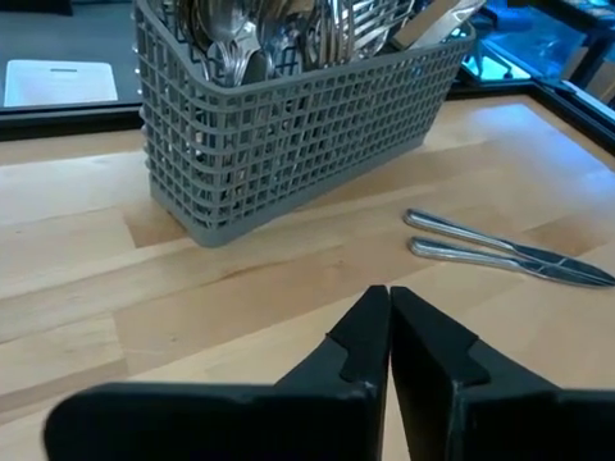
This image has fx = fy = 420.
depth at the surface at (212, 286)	30 cm
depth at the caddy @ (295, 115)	29 cm
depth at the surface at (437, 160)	47 cm
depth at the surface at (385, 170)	44 cm
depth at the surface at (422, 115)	44 cm
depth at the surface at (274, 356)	27 cm
